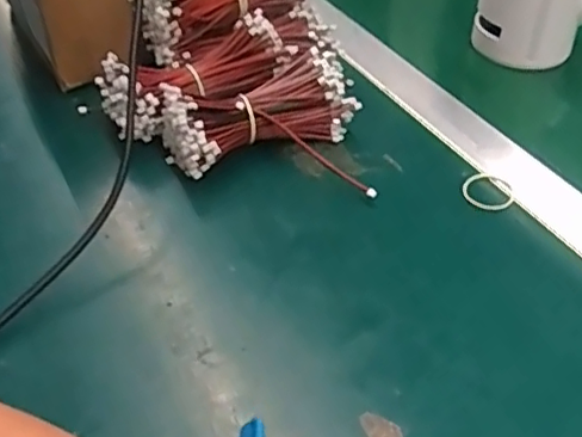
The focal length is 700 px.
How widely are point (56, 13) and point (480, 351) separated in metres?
0.385

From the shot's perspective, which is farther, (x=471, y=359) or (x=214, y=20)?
(x=214, y=20)

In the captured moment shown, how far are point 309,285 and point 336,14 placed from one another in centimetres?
24.6

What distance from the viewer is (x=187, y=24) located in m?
0.492

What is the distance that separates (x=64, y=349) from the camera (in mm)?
363

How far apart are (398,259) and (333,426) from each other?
0.370 feet

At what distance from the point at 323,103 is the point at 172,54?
0.118 metres

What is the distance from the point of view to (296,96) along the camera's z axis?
0.461 m

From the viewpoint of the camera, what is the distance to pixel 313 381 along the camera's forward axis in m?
0.338

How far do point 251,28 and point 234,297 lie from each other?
8.05 inches

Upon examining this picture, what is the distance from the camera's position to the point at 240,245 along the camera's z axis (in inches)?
16.13

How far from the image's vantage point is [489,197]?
17.30 inches

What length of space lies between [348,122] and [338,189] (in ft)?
0.193

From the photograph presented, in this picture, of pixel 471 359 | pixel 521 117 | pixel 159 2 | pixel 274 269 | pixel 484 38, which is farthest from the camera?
pixel 521 117

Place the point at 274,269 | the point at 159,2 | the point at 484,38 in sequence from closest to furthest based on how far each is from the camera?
the point at 274,269, the point at 159,2, the point at 484,38

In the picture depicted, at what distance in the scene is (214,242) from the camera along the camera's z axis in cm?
41.0

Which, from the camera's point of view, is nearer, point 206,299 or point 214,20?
point 206,299

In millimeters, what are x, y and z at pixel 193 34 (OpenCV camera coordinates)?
(-70, -133, 503)

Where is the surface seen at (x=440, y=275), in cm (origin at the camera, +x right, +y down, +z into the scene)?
(8.4, 3.2, 39.5)

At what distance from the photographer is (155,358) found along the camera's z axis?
1.153 feet

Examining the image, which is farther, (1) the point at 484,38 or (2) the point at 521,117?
(2) the point at 521,117

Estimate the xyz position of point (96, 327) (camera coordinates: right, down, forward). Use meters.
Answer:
(-0.104, 0.058, 0.373)

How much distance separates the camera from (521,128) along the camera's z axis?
25.28 inches
